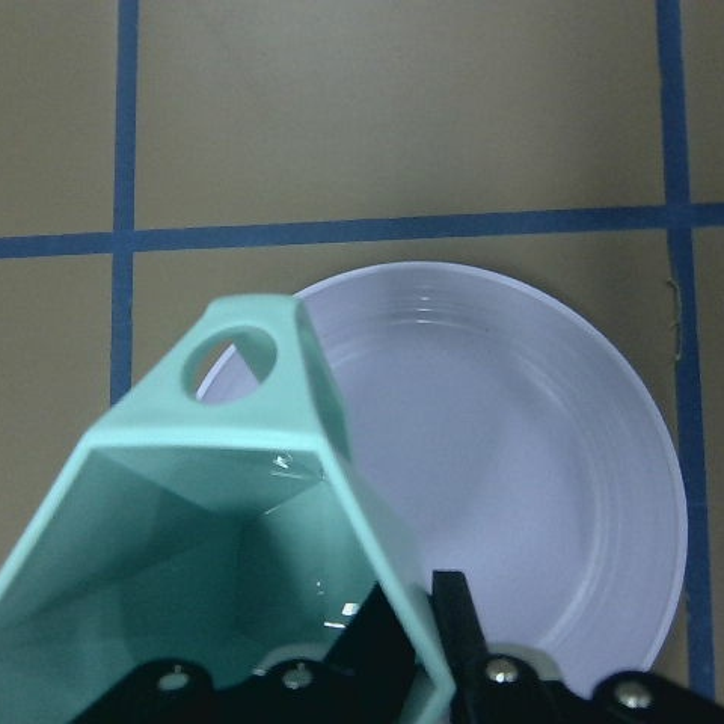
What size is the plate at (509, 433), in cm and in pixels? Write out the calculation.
Physical size ≈ 17.5 cm
Edges: (387, 264), (658, 651)
Apparent size = sqrt((658 - 387)^2 + (651 - 264)^2) = 472 px
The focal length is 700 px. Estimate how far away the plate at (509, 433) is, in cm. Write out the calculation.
Depth = focal length * physical size / apparent size = 700 * 17.5 / 472 = 26.0 cm
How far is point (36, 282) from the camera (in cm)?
32.1
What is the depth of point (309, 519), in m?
0.231
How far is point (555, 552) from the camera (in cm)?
28.0
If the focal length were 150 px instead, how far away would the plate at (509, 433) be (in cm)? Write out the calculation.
Depth = focal length * physical size / apparent size = 150 * 17.5 / 472 = 5.6 cm
